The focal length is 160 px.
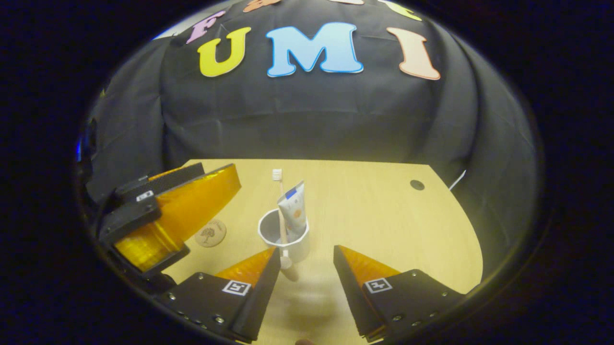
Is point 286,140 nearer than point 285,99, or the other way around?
point 285,99

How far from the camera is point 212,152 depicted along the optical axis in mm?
711

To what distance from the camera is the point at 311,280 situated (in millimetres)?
225

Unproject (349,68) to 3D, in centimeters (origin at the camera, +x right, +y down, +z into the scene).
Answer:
(14.5, -43.4, 40.6)

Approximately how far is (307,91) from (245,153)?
421mm

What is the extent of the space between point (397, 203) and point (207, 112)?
2.939ft

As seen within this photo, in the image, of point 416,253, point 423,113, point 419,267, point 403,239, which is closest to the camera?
point 419,267

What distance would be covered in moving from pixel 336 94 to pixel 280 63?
0.260 metres

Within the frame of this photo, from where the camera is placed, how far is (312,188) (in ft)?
1.536

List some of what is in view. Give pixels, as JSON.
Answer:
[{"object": "cup", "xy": [293, 241]}]

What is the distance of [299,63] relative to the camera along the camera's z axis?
425mm

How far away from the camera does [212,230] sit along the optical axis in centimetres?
30.8

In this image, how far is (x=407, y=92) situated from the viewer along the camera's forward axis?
0.400 metres

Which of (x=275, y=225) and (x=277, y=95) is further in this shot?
(x=277, y=95)

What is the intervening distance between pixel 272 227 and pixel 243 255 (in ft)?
0.351

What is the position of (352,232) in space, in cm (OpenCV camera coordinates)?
(10.1, 14.4, 32.0)

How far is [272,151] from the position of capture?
65.5cm

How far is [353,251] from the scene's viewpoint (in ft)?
0.412
